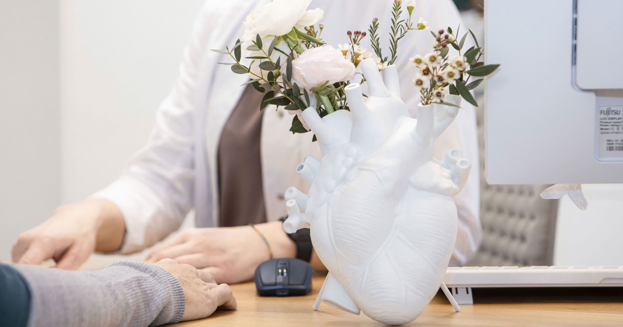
**Measure the width of the white anatomical heart vase at (380, 200) from the image.
(A) 6 inches
(B) 9 inches
(C) 19 inches
(D) 13 inches**
A

**Need the white anatomical heart vase at (380, 200)'s length.
(A) 9 inches
(B) 20 inches
(C) 43 inches
(D) 94 inches**
A

**For the black computer mouse and the white ranunculus flower at (321, 67), whose distance to the camera is larger?
(A) the white ranunculus flower
(B) the black computer mouse**
B

